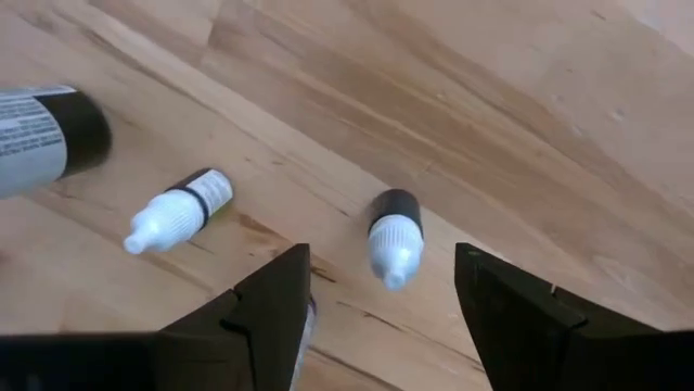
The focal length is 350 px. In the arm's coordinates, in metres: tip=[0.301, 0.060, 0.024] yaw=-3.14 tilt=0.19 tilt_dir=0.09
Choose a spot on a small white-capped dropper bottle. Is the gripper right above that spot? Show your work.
Small white-capped dropper bottle: at (392, 236)
Going straight down, the gripper lands at: (386, 256)
Error right in the image ≈ 0.001 m
Error up in the image ≈ 0.007 m
Image right, in the arm's axes = (cos(yaw), sin(yaw)) = (cos(-3.14), sin(-3.14)) = (-1.000, -0.002)
Image up, in the arm's axes = (-sin(yaw), cos(yaw)) = (0.002, -1.000)
Move = error right × image right + error up × image up = 0.001 × (-1.000, -0.002) + 0.007 × (0.002, -1.000) = (-0.001, -0.007) m
Goal = tip + move = (0.301, 0.060) + (-0.001, -0.007) = (0.300, 0.053) m
Length of the move = √((-0.001)² + (-0.007)²) = 0.007 m
Lined up (within 0.02 m)? 0.007 < 0.02, so yes
